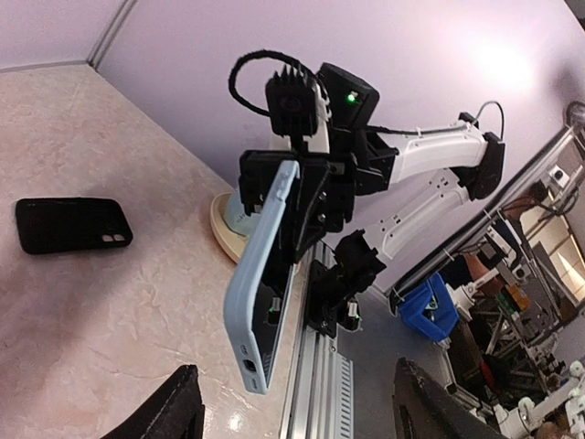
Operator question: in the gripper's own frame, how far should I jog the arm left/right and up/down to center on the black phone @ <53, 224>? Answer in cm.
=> The gripper should go 28.0 cm to the left and 5.2 cm down.
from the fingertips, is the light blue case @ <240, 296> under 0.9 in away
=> No
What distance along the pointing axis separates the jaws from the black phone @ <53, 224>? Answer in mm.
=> 211 mm.
